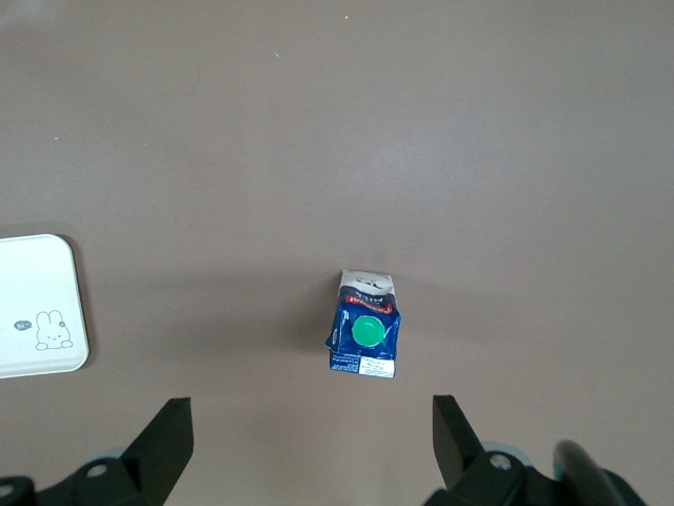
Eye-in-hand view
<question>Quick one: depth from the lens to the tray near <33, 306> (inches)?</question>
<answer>Roughly 25.1 inches</answer>
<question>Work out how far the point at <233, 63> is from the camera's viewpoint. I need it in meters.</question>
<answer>Roughly 0.599 meters</answer>
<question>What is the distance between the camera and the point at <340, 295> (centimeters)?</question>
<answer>Roughly 49.1 centimeters</answer>
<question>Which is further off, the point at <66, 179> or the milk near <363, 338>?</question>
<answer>The point at <66, 179></answer>
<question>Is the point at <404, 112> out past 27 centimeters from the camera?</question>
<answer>Yes</answer>
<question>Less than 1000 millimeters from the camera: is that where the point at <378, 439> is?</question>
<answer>Yes</answer>
